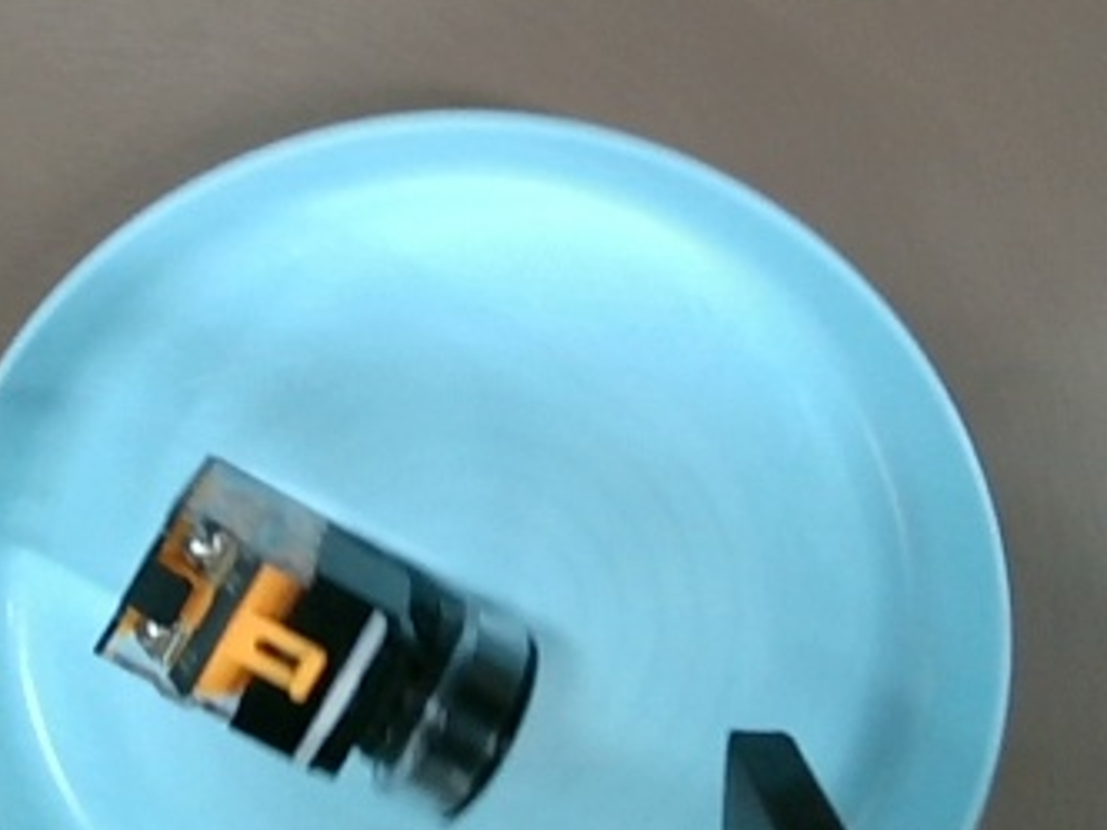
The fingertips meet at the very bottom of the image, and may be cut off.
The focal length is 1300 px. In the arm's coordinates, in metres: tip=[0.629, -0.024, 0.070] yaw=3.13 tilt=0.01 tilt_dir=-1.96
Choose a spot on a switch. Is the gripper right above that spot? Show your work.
Switch: pixel (318, 648)
Spot straight below the gripper: (358, 688)
Gap right in the image ≈ -0.006 m
Gap up in the image ≈ 0.006 m
Image right, in the arm's axes = (cos(yaw), sin(yaw)) = (cos(3.13), sin(3.13)) = (-1.000, 0.012)
Image up, in the arm's axes = (-sin(yaw), cos(yaw)) = (-0.012, -1.000)
Move = gap right × image right + gap up × image up = -0.006 × (-1.000, 0.012) + 0.006 × (-0.012, -1.000) = (0.006, -0.006) m
New position = tip + move = (0.629, -0.024) + (0.006, -0.006) = (0.635, -0.030) m
Distance to move = √(0.006² + (-0.006)²) = 0.008 m
Lined up (within 0.02 m)? 0.008 < 0.02, so yes
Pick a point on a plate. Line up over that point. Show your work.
Plate: pixel (681, 365)
Spot straight below the gripper: (358, 688)
Gap right in the image ≈ 0.056 m
Gap up in the image ≈ 0.046 m
Image right, in the arm's axes = (cos(yaw), sin(yaw)) = (cos(3.13), sin(3.13)) = (-1.000, 0.012)
Image up, in the arm's axes = (-sin(yaw), cos(yaw)) = (-0.012, -1.000)
Move = gap right × image right + gap up × image up = 0.056 × (-1.000, 0.012) + 0.046 × (-0.012, -1.000) = (-0.057, -0.045) m
New position = tip + move = (0.629, -0.024) + (-0.057, -0.045) = (0.572, -0.069) m
Distance to move = √((-0.057)² + (-0.045)²) = 0.073 m
Lined up to begin with (within 0.02 m)? 0.073 ≥ 0.02, so no
